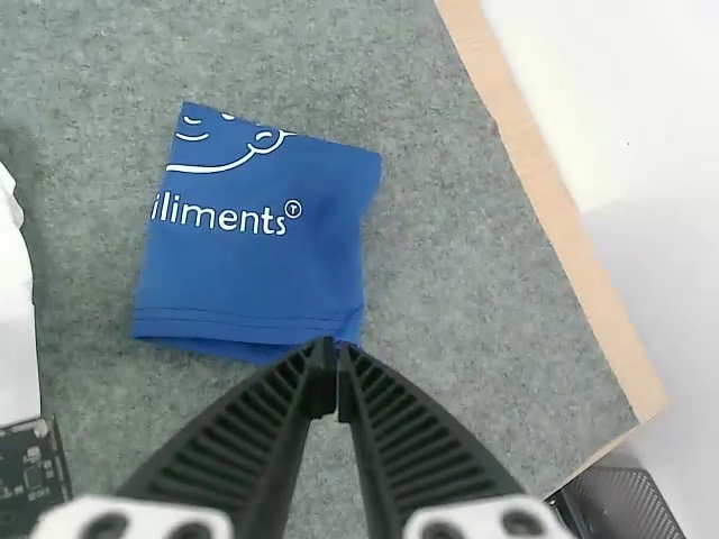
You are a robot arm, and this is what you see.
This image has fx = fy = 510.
Prompt: How far off is the folded blue printed shirt seen at x=256, y=254 from point x=436, y=425? Spell it out.
Response: two hundred thirty-three millimetres

Prompt: How far off is point x=520, y=16 from point x=289, y=262? Spell it out.
Response: three hundred fifty-two millimetres

Prompt: How far off is point x=642, y=81 from point x=125, y=357? Spell it out.
Response: four hundred fifty-three millimetres

Prompt: How far off is point x=404, y=221 from point x=418, y=78? Spell it out.
Response: one hundred thirty-eight millimetres

Prompt: Which is closest to the camera between point x=520, y=16 and the folded blue printed shirt seen at x=256, y=254?
Response: the folded blue printed shirt seen at x=256, y=254

Prompt: Compute the depth of point x=125, y=357 in camera coordinates. Spell it out.
Response: three hundred three millimetres

Prompt: depth of point x=642, y=81
Spell it out.
Response: four hundred thirty-three millimetres

